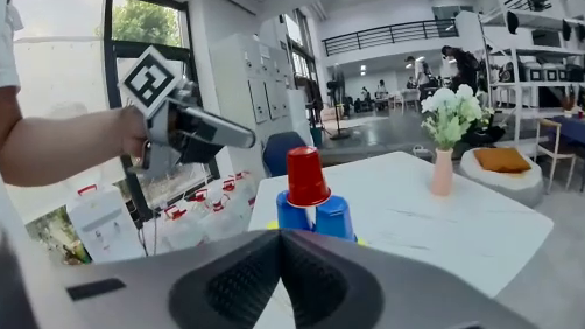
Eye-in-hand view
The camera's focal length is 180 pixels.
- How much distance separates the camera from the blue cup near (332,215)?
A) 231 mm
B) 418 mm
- A)
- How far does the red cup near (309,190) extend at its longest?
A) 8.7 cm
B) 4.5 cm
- A)
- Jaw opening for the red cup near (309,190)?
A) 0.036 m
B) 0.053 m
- B)
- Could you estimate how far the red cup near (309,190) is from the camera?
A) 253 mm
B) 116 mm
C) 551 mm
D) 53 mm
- A)
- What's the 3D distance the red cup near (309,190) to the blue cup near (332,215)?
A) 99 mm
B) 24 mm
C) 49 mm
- C)
